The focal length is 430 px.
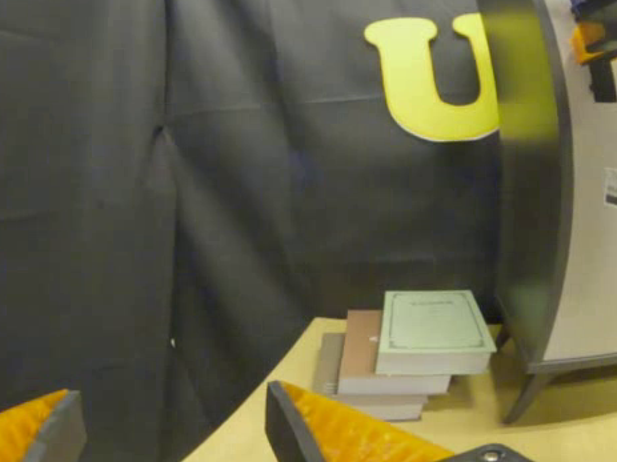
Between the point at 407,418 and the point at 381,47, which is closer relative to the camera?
the point at 407,418

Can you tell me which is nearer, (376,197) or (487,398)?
(487,398)

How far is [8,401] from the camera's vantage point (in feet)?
1.92

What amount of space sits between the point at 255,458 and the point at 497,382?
44.6cm

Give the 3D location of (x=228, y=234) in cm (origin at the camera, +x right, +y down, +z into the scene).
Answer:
(-20.4, 1.2, 107.9)

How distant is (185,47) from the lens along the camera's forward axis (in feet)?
3.19

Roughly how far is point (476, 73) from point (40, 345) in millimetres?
1149

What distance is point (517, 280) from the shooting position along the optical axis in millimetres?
653

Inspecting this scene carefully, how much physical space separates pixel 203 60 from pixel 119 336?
0.80 metres

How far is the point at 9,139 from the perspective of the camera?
0.58m

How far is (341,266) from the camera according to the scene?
104.8 cm

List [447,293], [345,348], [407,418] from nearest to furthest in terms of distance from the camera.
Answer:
[407,418], [345,348], [447,293]

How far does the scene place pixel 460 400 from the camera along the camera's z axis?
25.42 inches

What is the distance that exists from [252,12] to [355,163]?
510 mm

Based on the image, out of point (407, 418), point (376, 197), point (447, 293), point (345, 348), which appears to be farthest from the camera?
point (376, 197)

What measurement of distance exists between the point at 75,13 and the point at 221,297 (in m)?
0.89

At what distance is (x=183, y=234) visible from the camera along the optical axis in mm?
1074

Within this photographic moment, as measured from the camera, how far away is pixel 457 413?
0.61m

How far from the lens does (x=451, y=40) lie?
2.953 ft

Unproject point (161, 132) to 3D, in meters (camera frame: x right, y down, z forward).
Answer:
(-0.362, -0.282, 0.994)

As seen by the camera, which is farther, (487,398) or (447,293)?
(447,293)

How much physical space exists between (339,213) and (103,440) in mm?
831

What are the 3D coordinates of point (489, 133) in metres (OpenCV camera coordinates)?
(0.436, -0.231, 0.910)
